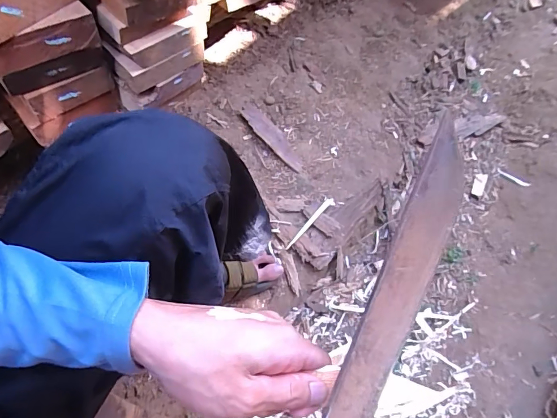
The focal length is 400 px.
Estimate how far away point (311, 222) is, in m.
0.802
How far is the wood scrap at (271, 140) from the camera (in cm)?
91.1
